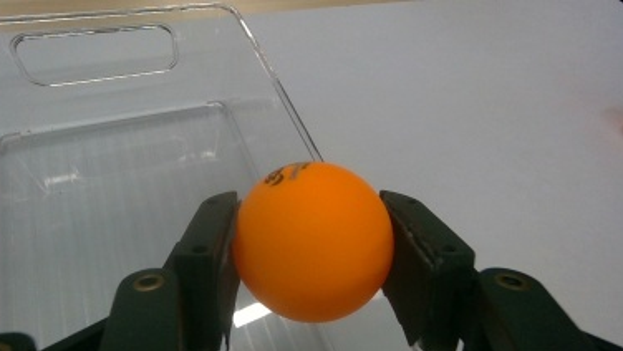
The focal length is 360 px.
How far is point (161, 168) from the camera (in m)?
0.237
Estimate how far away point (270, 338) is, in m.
0.190
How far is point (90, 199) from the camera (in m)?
0.219
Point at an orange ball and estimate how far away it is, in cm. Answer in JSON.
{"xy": [313, 237], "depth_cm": 7.0}
